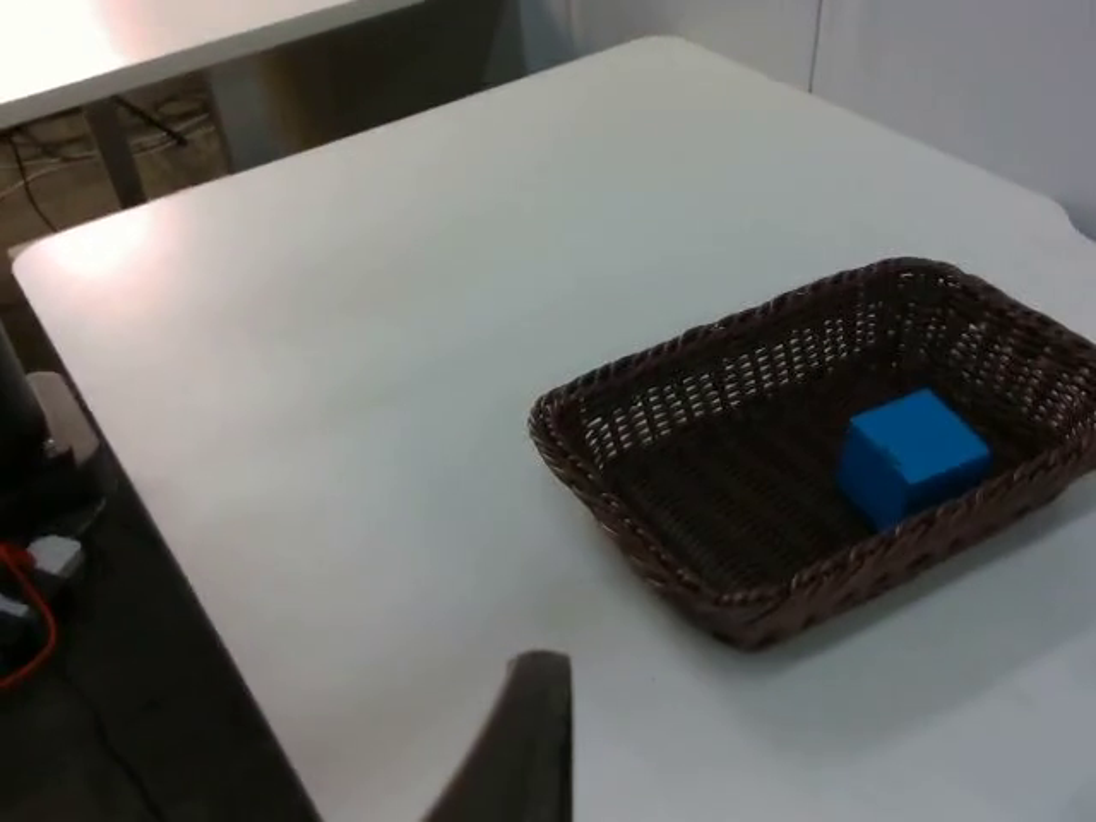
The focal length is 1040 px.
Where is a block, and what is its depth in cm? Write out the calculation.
Pixel: (911, 452)
Opposite edges: (840, 487), (969, 426)
Apparent size = sqrt((969 - 840)^2 + (487 - 426)^2) = 143 px
Real size ≈ 7.2 cm
Distance = focal length * real size / apparent size = 1040 * 7.2 / 143 = 52.4 cm
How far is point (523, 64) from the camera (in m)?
1.360
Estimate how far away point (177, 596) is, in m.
1.631
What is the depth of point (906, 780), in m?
0.461
